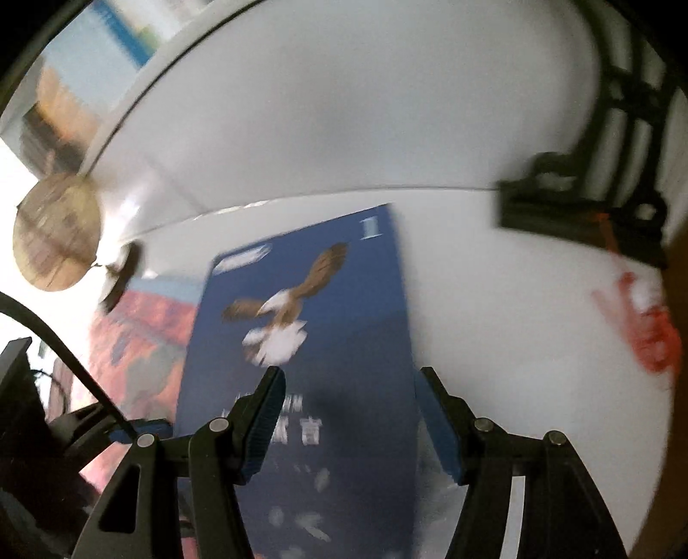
Estimate depth: the spot at 224,100.
Answer: approx. 11.6 centimetres
Along the viewing direction, how far away is the spot at 330,361?
Answer: approx. 14.0 centimetres
If I drew a straight line from the spot at 224,100 to the spot at 555,267, how long would it be?
Answer: approx. 22.8 centimetres
From this vantage point, how far off is the spot at 555,267?
Answer: approx. 12.1 centimetres
Can you estimate how far the spot at 187,350 is from the spot at 263,404?
Answer: approx. 14.3 centimetres
